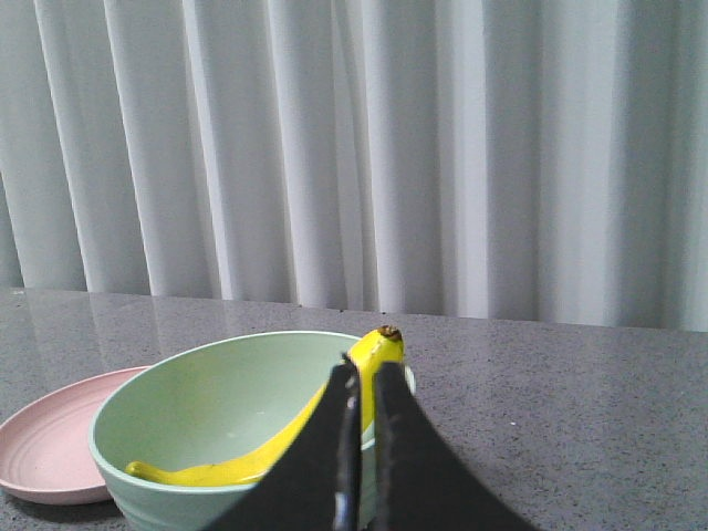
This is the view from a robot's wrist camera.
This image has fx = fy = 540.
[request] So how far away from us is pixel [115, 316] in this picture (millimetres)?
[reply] 825mm.
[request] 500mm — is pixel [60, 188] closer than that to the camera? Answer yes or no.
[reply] No.
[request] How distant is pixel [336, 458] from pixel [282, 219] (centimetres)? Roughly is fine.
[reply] 75cm.
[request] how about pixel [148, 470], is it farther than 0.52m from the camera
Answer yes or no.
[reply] No.
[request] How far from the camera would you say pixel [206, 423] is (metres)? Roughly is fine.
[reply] 0.41m.
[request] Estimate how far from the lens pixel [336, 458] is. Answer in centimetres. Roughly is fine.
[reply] 8cm.
